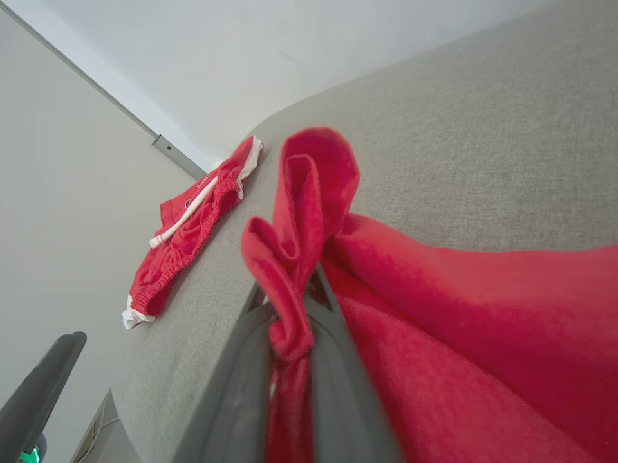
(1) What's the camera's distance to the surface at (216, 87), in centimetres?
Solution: ~75.6 cm
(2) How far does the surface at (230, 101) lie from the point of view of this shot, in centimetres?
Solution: ~77.9 cm
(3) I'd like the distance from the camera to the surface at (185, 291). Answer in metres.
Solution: ~0.334 m
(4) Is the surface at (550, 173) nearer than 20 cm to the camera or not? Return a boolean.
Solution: true
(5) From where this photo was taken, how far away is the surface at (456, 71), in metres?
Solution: ~0.261 m
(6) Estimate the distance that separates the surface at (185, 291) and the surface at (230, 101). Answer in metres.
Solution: ~0.594 m
